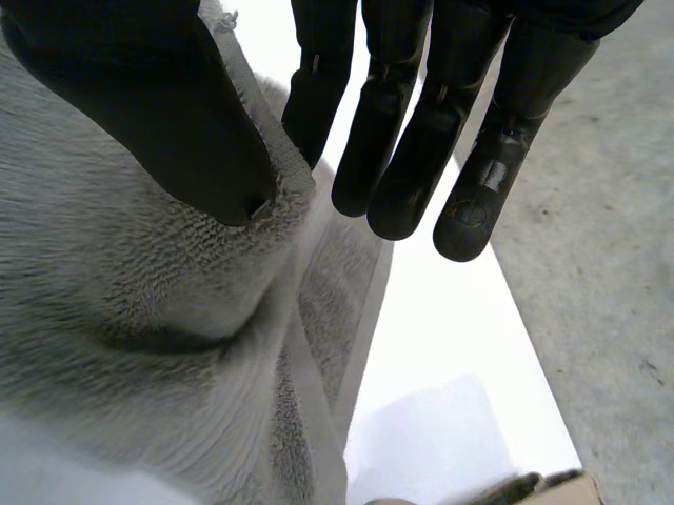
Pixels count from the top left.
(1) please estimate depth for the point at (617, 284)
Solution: 46.3 cm
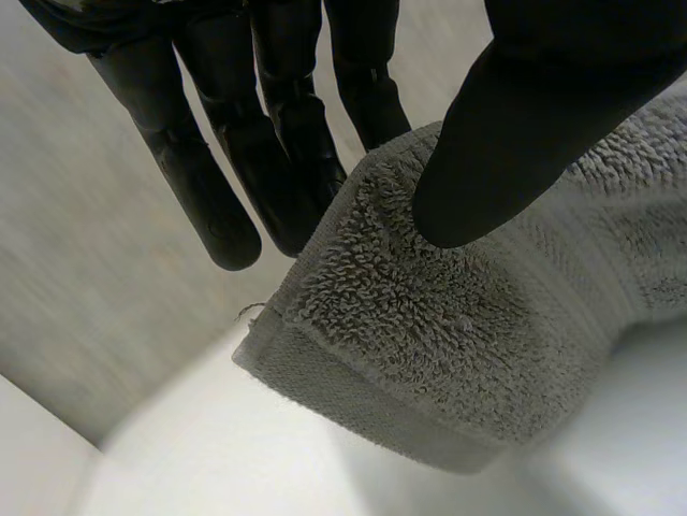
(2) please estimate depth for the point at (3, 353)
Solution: 56.7 cm
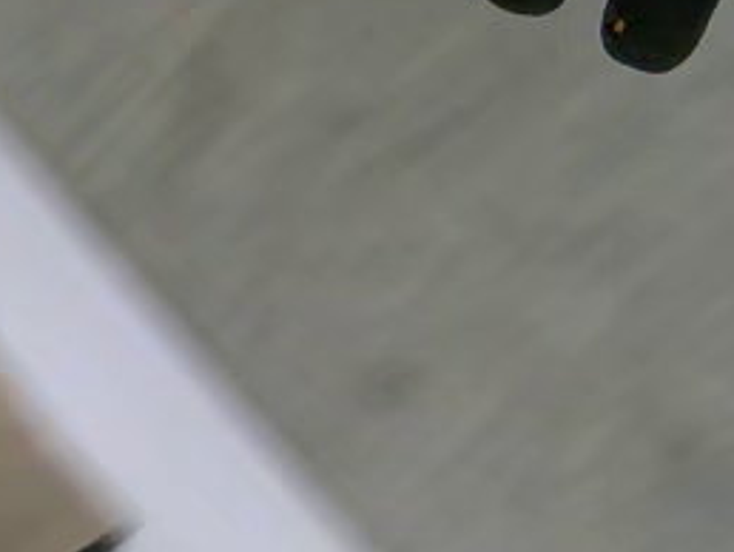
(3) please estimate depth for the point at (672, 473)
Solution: 55.4 cm
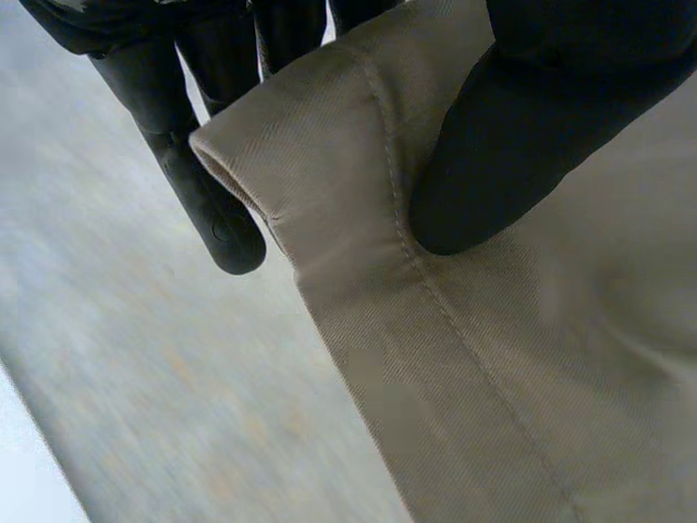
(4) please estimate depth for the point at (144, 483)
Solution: 64.3 cm
